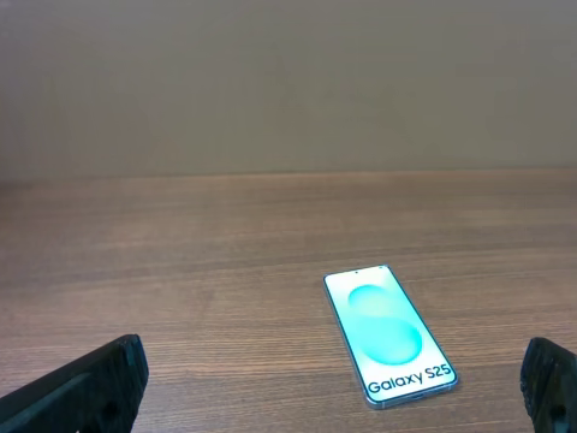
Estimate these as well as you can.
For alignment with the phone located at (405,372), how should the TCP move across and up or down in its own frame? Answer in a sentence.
To line the gripper up with the phone located at (405,372) in its own frame, it should move 4.8 centimetres to the right and 15.5 centimetres down.

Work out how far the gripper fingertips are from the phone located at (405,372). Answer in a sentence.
Measured from the fingertips, the phone is 21.1 centimetres away.

